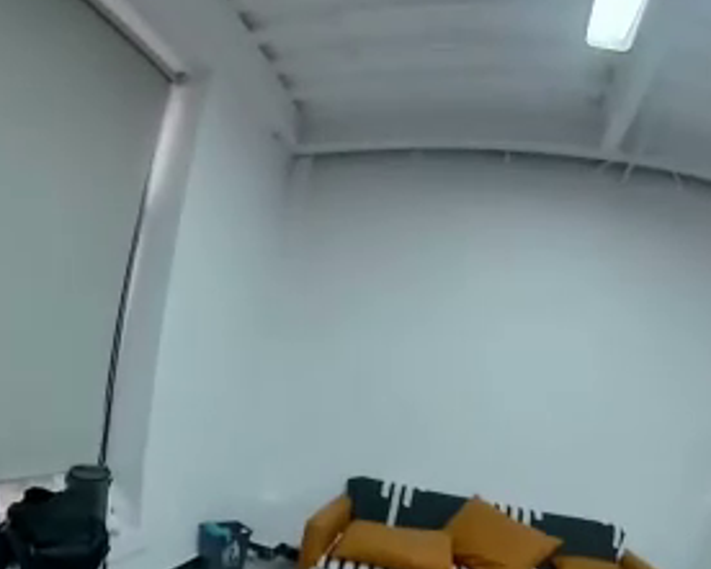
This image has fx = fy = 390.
Give the depth of the spot at pixel [251, 256] relative to the camera. Round it. About 2.3 meters.
Give the depth of the spot at pixel [454, 459] relative to the camera. Round it. About 2.1 meters.
Give the depth of the spot at pixel [282, 351] relative to the camera. Round it. About 2.4 meters.
Give the depth of the spot at pixel [47, 274] relative to the camera. Round it. About 1.2 meters.
Give the depth of the spot at pixel [343, 449] relative to the camera. Round it. About 2.2 meters.
Give the depth of the spot at pixel [418, 168] relative to the camera. Round it. About 2.7 meters.
